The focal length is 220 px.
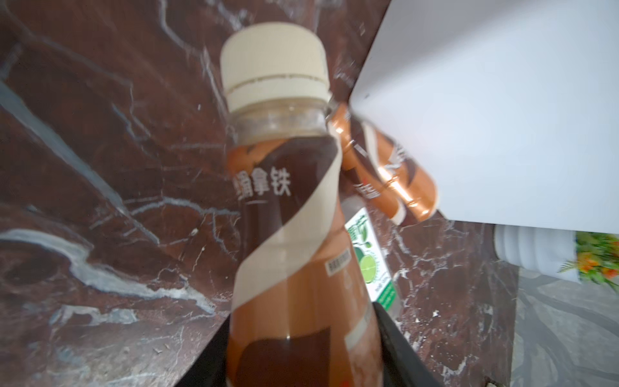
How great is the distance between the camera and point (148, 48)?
0.467 ft

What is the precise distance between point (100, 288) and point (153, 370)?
59 mm

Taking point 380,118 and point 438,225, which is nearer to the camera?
point 380,118

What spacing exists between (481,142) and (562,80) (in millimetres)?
65

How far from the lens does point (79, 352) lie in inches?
4.66

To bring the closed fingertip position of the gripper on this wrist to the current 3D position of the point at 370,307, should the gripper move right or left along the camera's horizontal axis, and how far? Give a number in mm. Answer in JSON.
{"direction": "right", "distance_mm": 22}

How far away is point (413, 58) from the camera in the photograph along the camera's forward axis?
18.4 centimetres

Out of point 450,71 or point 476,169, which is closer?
point 450,71

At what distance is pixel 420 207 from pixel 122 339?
0.795 ft

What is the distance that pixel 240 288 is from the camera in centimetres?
6.5

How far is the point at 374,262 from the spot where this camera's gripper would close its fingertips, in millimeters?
118

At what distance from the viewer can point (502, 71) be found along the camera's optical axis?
0.512ft

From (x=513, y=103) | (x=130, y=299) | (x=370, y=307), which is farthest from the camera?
(x=513, y=103)

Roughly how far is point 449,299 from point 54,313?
45.3 centimetres

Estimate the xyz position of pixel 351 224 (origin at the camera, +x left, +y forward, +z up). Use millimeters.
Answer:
(-35, 178, -24)

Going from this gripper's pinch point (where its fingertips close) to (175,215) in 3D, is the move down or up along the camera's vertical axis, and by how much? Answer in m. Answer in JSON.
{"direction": "up", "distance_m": 0.037}

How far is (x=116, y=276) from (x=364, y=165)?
0.189 metres

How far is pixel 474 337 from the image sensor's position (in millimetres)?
405

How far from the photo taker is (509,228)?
0.462 m

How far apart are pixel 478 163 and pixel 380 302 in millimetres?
167

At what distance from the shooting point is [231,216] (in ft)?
0.548

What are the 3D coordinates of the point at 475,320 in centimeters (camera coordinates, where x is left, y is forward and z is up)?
(-31.7, 41.1, -22.6)

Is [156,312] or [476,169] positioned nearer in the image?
[156,312]

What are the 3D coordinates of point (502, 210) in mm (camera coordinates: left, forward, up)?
(-245, 273, -21)

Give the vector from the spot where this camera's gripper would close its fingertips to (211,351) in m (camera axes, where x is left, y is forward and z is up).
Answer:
(0.029, -0.027, 0.005)

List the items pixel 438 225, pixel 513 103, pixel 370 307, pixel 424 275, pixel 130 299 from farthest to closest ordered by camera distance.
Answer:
pixel 438 225
pixel 424 275
pixel 513 103
pixel 130 299
pixel 370 307

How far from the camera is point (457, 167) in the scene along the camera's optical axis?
0.243 meters
